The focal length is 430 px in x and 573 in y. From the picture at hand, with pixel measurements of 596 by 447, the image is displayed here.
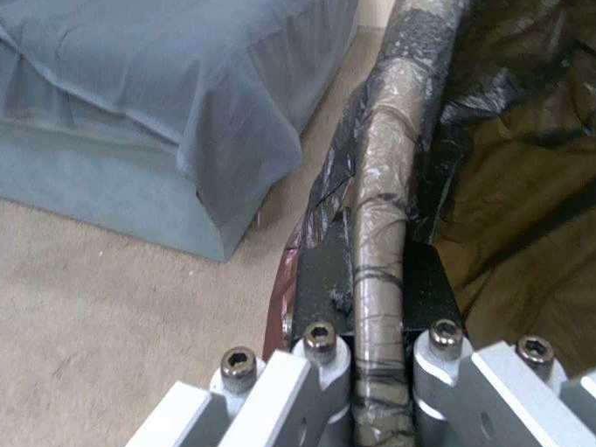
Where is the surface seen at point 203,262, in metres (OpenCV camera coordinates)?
(-0.158, 0.050, 0.735)

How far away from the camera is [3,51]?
61.7 cm

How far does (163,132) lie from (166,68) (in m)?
0.064

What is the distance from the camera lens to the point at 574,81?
19.1 centimetres

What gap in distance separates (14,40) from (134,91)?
0.196m

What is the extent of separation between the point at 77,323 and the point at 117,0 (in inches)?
14.61

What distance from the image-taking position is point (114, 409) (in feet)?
1.891

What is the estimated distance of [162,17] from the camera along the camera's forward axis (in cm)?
59.1

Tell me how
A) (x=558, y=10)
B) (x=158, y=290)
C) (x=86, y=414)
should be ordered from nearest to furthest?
(x=558, y=10) < (x=86, y=414) < (x=158, y=290)

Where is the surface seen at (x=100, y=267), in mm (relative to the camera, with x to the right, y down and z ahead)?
(-335, 55, 750)

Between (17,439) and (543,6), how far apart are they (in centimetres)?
65.0

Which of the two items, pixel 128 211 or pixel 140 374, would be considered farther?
pixel 128 211

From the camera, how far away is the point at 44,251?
0.774 m

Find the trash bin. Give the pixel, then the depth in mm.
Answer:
(384, 148), 117 mm

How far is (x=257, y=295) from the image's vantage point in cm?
67.7

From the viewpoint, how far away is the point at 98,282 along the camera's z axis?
72.7 centimetres

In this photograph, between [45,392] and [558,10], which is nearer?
[558,10]

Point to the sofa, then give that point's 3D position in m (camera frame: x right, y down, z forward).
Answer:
[128, 35], at (-0.221, -0.185, 0.568)

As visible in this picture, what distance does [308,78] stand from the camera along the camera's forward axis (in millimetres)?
765
